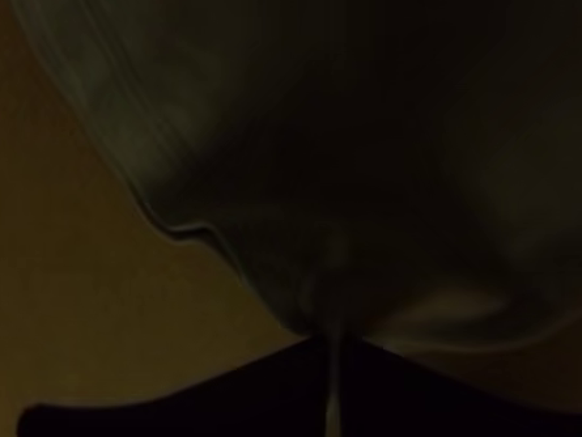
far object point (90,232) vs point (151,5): point (90,232)
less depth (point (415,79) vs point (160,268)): point (415,79)
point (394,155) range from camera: 0.112 meters
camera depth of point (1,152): 0.132 meters
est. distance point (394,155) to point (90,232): 0.097 meters
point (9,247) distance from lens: 0.142 meters
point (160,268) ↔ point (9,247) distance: 0.062 meters
